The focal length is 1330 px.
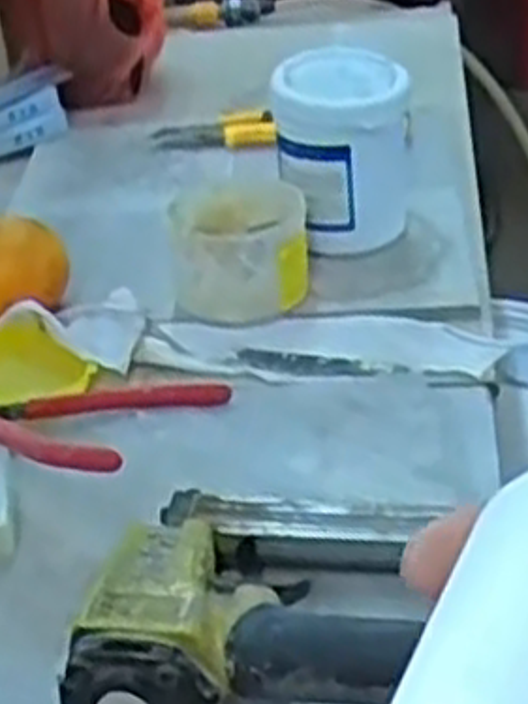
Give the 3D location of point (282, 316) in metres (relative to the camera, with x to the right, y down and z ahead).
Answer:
(0.010, -0.019, 0.737)

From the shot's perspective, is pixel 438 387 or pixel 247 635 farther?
pixel 438 387

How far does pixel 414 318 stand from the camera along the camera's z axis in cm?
72.6

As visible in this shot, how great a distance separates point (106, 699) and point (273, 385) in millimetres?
266

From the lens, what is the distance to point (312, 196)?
776 millimetres

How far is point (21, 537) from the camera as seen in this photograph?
0.59m

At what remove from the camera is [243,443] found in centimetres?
63.9

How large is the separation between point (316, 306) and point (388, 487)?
0.567ft

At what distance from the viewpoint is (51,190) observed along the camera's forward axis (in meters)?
0.89

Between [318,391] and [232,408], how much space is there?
1.84 inches

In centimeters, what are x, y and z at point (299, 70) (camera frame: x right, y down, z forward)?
(2.0, -16.0, 76.4)

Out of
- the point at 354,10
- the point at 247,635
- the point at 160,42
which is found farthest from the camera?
the point at 354,10

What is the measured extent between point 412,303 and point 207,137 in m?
0.28

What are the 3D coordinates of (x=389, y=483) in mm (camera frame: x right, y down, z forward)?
(57, 60, 608)

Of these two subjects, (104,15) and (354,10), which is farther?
(354,10)

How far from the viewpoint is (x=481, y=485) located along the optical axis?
0.61 m

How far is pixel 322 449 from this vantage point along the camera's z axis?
632 millimetres

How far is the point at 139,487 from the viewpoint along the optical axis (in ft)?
2.02

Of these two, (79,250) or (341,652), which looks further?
(79,250)

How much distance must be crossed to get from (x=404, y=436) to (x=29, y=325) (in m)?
0.22

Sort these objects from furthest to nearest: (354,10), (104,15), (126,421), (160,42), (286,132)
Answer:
(354,10) → (160,42) → (104,15) → (286,132) → (126,421)

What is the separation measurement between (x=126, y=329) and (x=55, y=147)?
0.31 metres

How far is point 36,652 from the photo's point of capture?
21.03 inches
